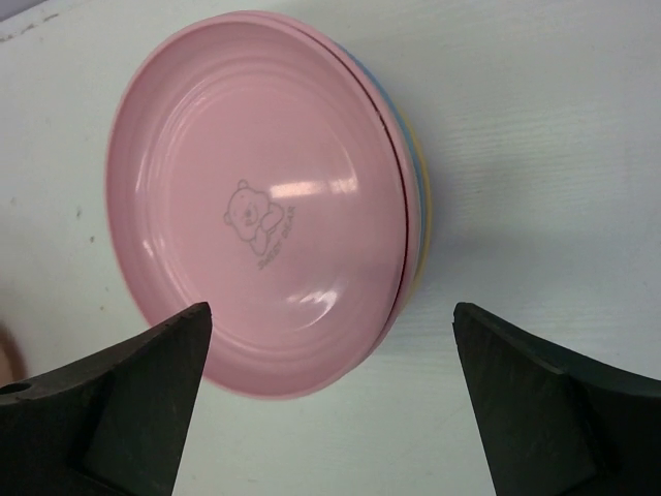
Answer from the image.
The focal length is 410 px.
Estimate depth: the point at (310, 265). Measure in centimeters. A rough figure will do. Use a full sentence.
The z-distance from the camera to the point at (310, 265) is 23cm.
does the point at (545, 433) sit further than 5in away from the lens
No.
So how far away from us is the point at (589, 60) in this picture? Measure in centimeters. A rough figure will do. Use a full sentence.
Relative to the camera, the point at (589, 60) sits at a depth of 21cm.
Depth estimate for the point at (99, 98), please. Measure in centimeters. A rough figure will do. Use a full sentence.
The point at (99, 98) appears at a camera distance of 33cm.
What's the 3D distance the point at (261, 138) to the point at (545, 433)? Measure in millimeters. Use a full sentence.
A straight line from the point at (261, 138) to the point at (545, 433) would be 189mm long.
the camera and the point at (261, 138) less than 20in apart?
Yes.
